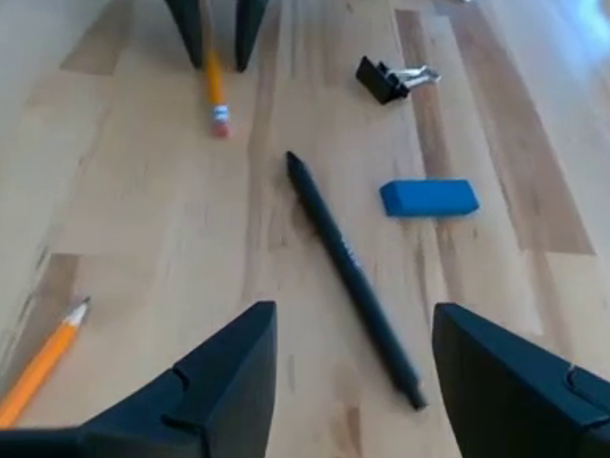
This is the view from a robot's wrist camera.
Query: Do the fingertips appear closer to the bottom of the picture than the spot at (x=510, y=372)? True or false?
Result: False.
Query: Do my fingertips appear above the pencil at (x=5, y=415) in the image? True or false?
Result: True.
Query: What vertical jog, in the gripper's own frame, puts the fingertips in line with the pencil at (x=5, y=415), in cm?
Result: 6.2 cm down.
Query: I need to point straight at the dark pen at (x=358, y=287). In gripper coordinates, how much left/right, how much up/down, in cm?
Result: 0.9 cm to the right and 4.5 cm down.
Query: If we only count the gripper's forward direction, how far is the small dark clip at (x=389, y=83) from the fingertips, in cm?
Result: 23.3 cm.
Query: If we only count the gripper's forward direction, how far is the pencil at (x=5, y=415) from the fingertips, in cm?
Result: 4.5 cm.
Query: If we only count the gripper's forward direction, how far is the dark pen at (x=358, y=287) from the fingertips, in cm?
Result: 10.9 cm.
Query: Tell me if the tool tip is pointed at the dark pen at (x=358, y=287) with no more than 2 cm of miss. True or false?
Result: False.
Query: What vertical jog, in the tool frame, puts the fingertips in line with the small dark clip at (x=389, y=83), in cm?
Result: 3.2 cm up.
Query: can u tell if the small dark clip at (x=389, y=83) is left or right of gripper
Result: Right.
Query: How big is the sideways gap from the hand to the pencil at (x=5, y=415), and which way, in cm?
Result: 11.5 cm to the left.
